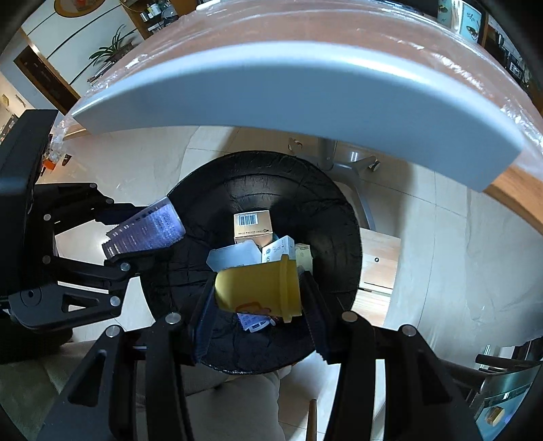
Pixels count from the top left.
Am I right that the spot at pixel (277, 117) is closer to the camera than the spot at pixel (331, 381), or not?
[a] Yes
[b] No
a
What depth would a depth sensor at the camera report for the spot at pixel (225, 131)?
[a] 57.5 centimeters
[b] 118.7 centimeters
[c] 245.3 centimeters
b
What distance is the spot at pixel (235, 241) from the camera at?
[a] 60.4 centimeters
[b] 31.4 centimeters
b
What distance is there between the spot at pixel (261, 158) and the spot at pixel (331, 381)?
[a] 88.2 centimeters
[b] 42.4 centimeters
[c] 61.1 centimeters
a
Work out how far the spot at pixel (428, 280) is from the camera's viewpoint.
[a] 66.7 centimeters
[b] 128.1 centimeters
a
